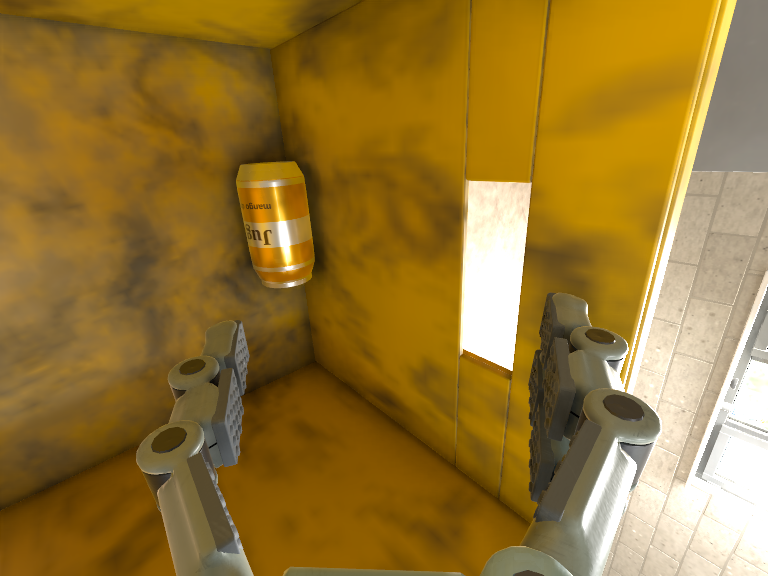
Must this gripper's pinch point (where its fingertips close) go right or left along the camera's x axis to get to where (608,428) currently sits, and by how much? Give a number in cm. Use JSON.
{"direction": "right", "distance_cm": 4.5}

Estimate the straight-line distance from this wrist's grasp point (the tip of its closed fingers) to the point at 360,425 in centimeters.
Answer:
18.0

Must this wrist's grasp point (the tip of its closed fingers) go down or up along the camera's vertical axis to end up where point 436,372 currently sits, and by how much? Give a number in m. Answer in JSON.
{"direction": "down", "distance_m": 0.036}

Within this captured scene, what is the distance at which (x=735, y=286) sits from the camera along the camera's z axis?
2.203m

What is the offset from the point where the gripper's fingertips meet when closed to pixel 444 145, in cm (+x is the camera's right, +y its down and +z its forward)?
(2.9, -9.5, 3.7)

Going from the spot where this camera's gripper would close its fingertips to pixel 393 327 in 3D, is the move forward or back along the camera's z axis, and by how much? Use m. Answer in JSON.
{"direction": "forward", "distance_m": 0.117}

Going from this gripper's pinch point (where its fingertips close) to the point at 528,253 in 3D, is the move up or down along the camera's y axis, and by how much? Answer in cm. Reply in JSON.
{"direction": "up", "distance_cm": 3.7}

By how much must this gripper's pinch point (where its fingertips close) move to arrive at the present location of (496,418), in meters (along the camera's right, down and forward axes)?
(0.065, 0.056, 0.065)

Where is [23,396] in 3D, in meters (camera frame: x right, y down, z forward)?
(-0.240, 0.072, 0.234)

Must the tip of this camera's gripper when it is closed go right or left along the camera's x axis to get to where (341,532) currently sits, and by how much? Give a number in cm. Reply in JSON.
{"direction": "left", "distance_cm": 2.8}

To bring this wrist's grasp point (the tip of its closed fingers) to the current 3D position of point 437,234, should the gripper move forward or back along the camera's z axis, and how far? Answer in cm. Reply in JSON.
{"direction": "forward", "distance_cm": 5.8}

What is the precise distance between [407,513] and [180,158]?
11.51 inches

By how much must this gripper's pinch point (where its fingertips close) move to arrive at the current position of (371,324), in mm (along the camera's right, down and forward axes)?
(-12, 8, 138)

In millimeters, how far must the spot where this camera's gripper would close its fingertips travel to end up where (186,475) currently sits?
83

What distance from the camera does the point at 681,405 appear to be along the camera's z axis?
2659 mm

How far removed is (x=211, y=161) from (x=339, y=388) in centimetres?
22.7

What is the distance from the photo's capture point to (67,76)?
21.0cm

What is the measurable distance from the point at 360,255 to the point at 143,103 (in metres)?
0.178

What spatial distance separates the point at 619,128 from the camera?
12.5 cm

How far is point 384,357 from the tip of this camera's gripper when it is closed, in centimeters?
14.2
